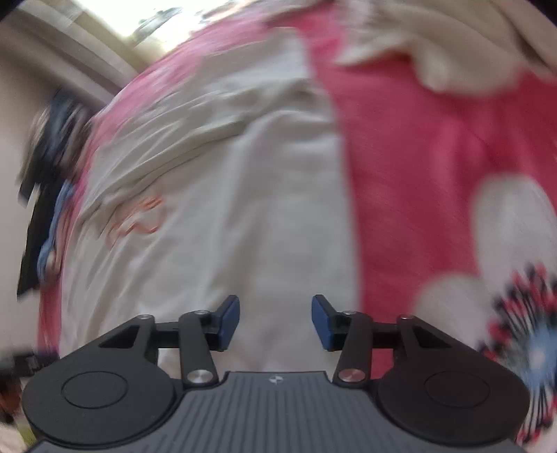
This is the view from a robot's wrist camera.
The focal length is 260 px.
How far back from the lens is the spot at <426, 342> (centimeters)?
7.1 centimeters from the camera.
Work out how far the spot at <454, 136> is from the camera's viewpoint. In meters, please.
It's 0.172 meters away.
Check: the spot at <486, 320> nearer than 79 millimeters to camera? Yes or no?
No.
